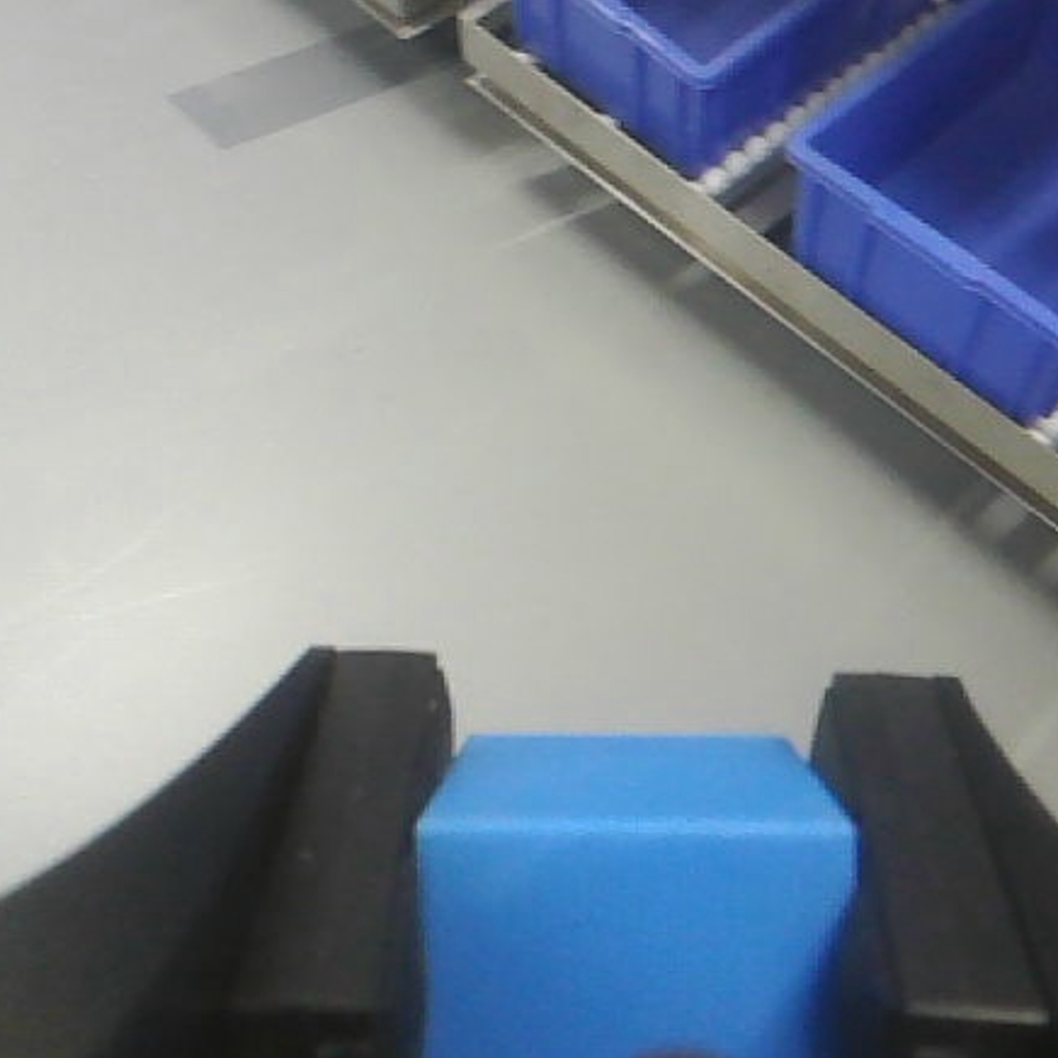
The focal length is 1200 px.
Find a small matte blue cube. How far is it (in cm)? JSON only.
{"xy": [636, 896], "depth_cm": 10.3}
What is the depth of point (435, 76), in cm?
174.9
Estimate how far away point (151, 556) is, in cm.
125.2
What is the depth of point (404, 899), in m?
0.098
